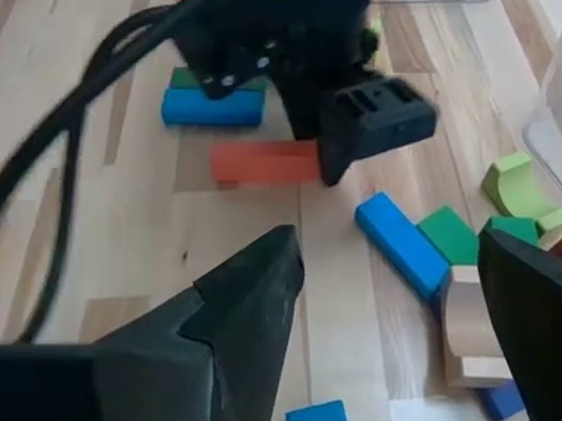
Is the gripper located right or left of the orange block located at (278, 161) in the camera view? Right
Determine whether a 0.1 metres forward translation of the gripper moves the fingertips beyond the point level with the orange block located at (278, 161). No
